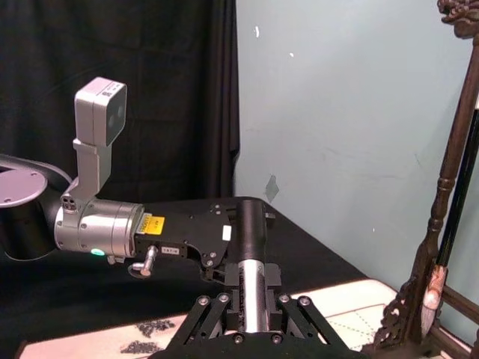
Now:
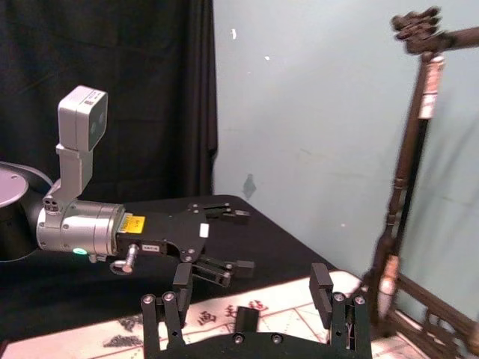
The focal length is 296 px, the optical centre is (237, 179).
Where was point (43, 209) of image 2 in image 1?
[61, 207]
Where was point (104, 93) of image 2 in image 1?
[123, 85]
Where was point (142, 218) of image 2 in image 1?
[162, 219]
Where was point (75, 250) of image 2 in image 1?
[92, 250]
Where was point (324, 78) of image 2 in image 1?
[354, 74]
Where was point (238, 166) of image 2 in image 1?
[260, 167]
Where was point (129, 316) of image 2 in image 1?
[148, 321]
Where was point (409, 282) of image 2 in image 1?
[457, 296]
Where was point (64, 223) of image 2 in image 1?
[82, 222]
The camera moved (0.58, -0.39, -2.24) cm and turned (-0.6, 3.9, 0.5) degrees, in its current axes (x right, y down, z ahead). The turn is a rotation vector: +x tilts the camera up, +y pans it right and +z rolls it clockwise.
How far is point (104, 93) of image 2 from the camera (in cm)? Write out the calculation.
In image 1: (123, 85)
Lens distortion: small
Corrected for the turn = (123, 85) rotated by (0.6, -3.9, -0.5) degrees = (98, 80)
Disparity in y = 80 - 93 = -13 px
Pixels from centre = 80 - 179 = -99 px
Depth = (focal length × move down - pixels from centre × move ahead) / disparity = (296 × (-0.39) - (-99) × (-2.24)) / (-13) = (-115.44 - 221.76) / (-13) = -337.2 / (-13) = 25.9 cm
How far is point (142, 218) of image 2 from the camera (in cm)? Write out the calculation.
In image 1: (162, 219)
Lens distortion: small
Corrected for the turn = (162, 219) rotated by (0.6, -3.9, -0.5) degrees = (141, 217)
Disparity in x = 141 - 142 = -1 px, too small to triangulate
Depth by eye ≈ 33.2 cm
